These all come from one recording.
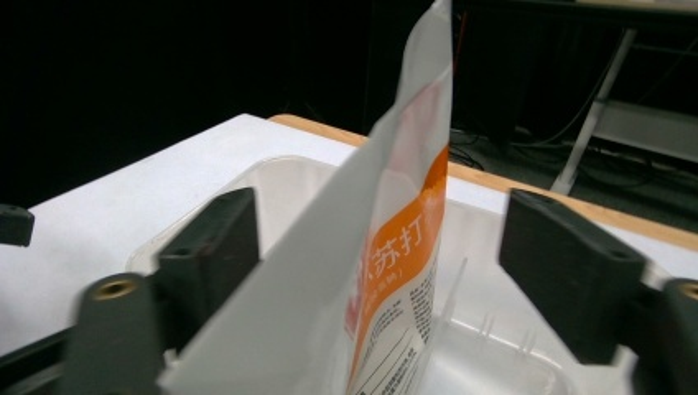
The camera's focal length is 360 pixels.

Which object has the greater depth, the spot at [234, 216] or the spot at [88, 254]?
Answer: the spot at [88, 254]
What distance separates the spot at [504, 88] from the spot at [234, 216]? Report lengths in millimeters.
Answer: roughly 1625 millimeters
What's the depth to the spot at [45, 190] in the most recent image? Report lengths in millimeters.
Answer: roughly 777 millimeters
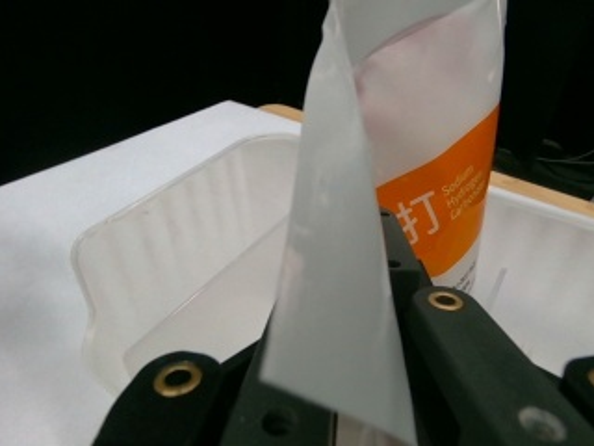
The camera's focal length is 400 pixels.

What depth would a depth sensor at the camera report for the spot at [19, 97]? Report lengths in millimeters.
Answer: roughly 794 millimeters
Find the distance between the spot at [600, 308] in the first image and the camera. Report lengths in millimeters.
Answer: roughly 69 millimeters
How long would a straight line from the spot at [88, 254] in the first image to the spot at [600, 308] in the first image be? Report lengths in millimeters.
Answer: roughly 362 millimeters
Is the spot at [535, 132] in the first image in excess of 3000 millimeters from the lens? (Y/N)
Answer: N
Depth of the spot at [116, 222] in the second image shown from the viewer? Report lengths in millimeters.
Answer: roughly 174 millimeters
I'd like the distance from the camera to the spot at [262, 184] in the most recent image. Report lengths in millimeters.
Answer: roughly 235 millimeters
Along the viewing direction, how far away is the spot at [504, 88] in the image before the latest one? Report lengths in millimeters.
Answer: roughly 1485 millimeters
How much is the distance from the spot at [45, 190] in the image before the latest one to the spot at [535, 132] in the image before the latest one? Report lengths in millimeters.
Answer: roughly 1961 millimeters
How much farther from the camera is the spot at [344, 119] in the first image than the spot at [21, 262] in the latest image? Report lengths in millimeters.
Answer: 1239 millimeters
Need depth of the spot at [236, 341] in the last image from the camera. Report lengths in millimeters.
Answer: roughly 197 millimeters
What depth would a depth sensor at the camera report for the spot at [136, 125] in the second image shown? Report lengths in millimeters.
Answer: roughly 1032 millimeters
